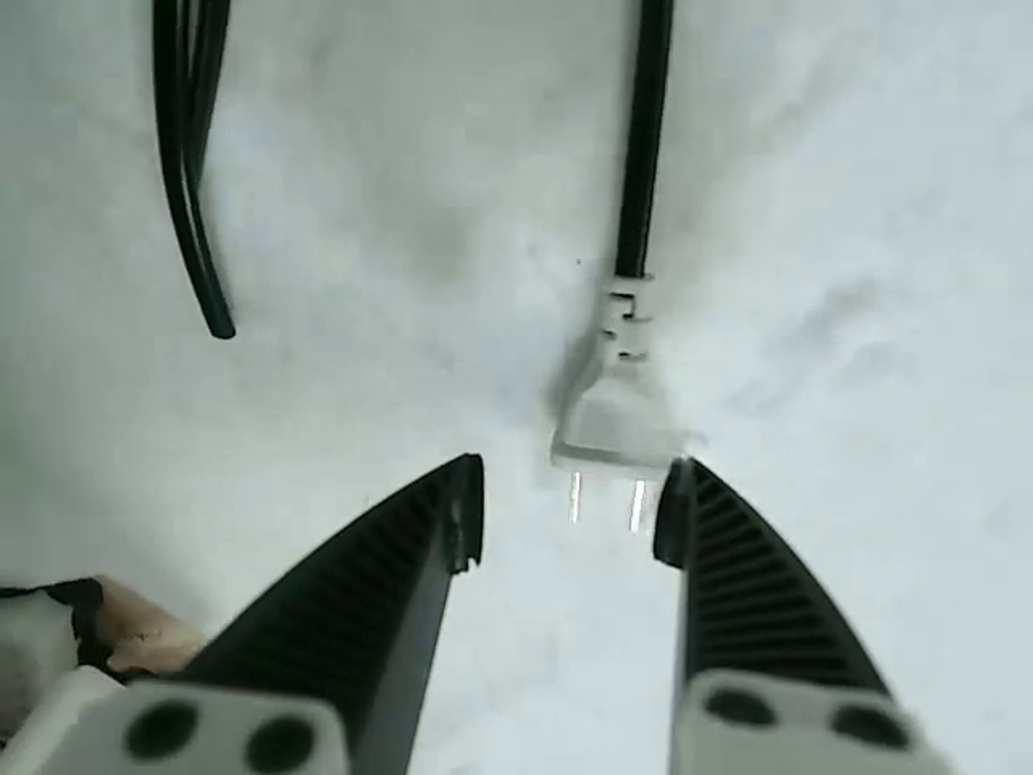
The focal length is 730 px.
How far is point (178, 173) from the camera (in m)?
0.128
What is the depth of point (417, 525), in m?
0.113
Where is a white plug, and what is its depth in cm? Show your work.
Pixel: (615, 431)
Edge pixels: (574, 385), (668, 420)
Size in the image = sqrt((668 - 574)**2 + (420 - 385)**2) = 100 px
Real size ~ 2.1 cm
Depth = focal length * real size / size in the image = 730 * 2.1 / 100 = 15.3 cm
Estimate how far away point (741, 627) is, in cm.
9.0
